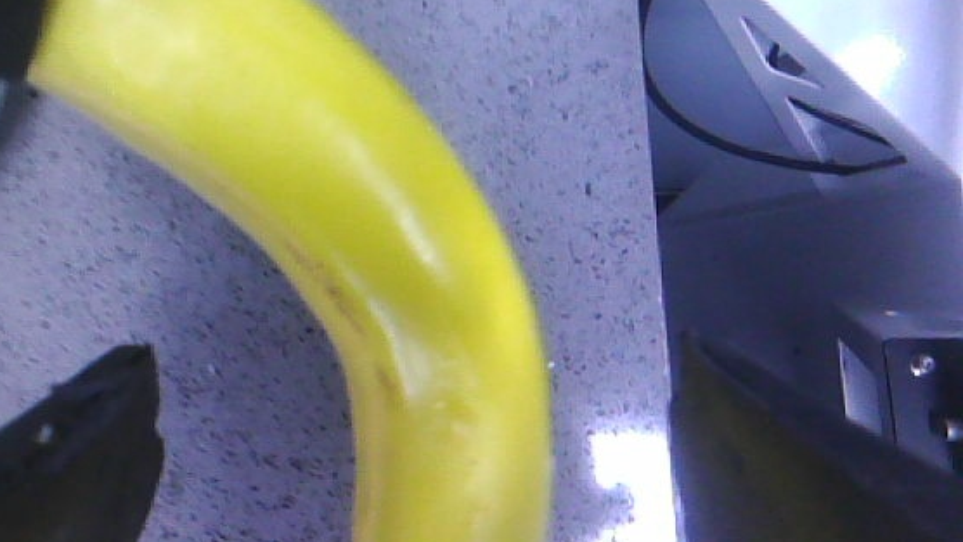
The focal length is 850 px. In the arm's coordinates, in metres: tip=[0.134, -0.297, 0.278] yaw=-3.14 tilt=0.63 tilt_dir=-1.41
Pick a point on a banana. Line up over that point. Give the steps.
Banana: pixel (376, 269)
Where the gripper would land: (423, 439)
Offset right in the picture ≈ -0.007 m
Offset up in the picture ≈ 0.027 m
Picture right, in the arm's axes = (cos(yaw), sin(yaw)) = (cos(-3.14), sin(-3.14)) = (-1.000, -0.002)
Picture up, in the arm's axes = (-sin(yaw), cos(yaw)) = (0.002, -1.000)
Move = offset right × picture right + offset up × picture up = -0.007 × (-1.000, -0.002) + 0.027 × (0.002, -1.000) = (0.007, -0.027) m
Goal = tip + move = (0.134, -0.297) + (0.007, -0.027) = (0.141, -0.324) m
Distance to move = √(0.007² + (-0.027)²) = 0.028 m
Lined up to begin with (within 0.02 m)? 0.028 ≥ 0.02, so no
